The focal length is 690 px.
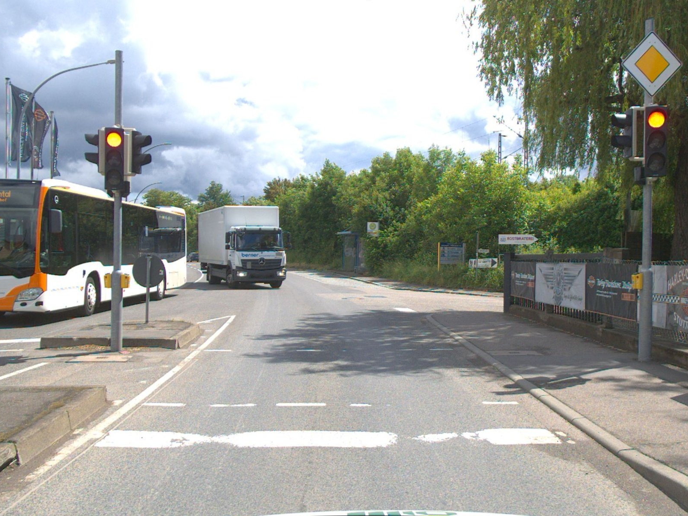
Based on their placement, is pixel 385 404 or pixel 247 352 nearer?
pixel 385 404

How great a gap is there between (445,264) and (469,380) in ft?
94.6

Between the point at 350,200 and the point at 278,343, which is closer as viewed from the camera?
the point at 278,343

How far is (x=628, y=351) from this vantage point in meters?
9.82

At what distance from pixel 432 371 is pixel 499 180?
27.3 meters

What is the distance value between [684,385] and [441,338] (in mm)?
5211

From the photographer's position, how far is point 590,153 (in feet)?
69.4

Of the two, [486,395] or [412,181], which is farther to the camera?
[412,181]

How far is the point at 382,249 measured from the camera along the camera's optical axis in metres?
45.1

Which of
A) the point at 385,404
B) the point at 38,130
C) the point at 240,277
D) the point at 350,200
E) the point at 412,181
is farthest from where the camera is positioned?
the point at 350,200

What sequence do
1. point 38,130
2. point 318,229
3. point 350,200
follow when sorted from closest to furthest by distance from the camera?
1. point 38,130
2. point 350,200
3. point 318,229

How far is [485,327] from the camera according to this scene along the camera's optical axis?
13.4 metres

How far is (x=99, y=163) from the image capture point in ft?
33.4

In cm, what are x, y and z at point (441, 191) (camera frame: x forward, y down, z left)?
(3735, -345, -528)

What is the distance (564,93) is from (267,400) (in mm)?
12888

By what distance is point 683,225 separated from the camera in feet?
65.1

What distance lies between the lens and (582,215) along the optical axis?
36.0 meters

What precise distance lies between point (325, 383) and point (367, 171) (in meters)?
43.3

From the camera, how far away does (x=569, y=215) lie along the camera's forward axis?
1451 inches

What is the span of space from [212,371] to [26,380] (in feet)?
7.01

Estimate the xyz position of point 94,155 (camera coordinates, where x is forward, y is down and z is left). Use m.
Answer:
(10.11, -1.41, 3.59)

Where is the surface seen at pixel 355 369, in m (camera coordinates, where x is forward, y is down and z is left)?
(9.10, 1.39, -0.16)

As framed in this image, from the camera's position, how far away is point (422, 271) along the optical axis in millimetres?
36942
